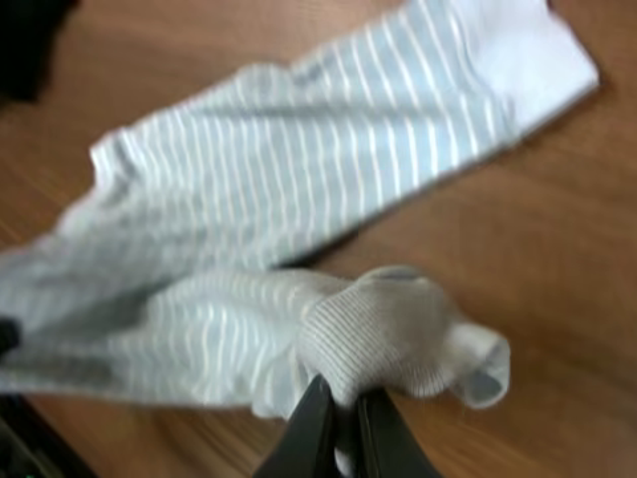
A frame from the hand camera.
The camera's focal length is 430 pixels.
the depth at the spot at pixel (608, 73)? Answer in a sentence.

The estimated depth of the spot at pixel (608, 73) from the camera is 15.0 centimetres.

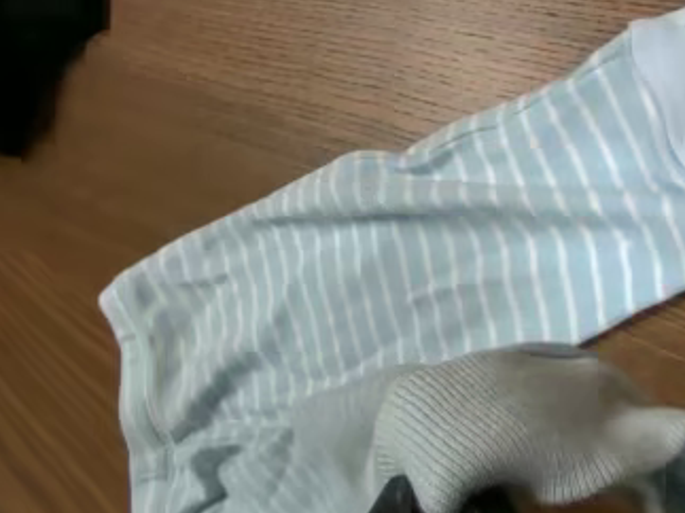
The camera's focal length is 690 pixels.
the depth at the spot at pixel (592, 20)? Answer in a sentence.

The estimated depth of the spot at pixel (592, 20) from the camera is 21.0 centimetres.

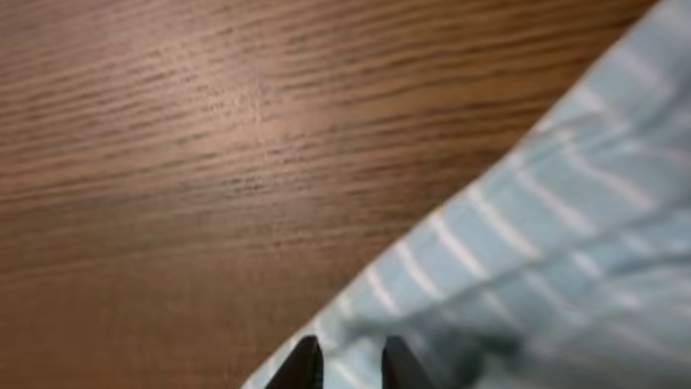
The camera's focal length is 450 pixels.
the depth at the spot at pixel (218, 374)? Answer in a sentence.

The estimated depth of the spot at pixel (218, 374) from the camera is 13.1 centimetres.

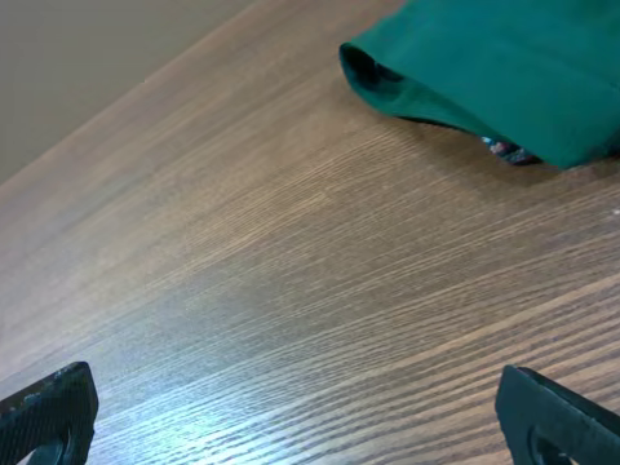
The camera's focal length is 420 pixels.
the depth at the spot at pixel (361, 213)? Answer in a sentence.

The estimated depth of the spot at pixel (361, 213) from the camera is 26.5 centimetres.

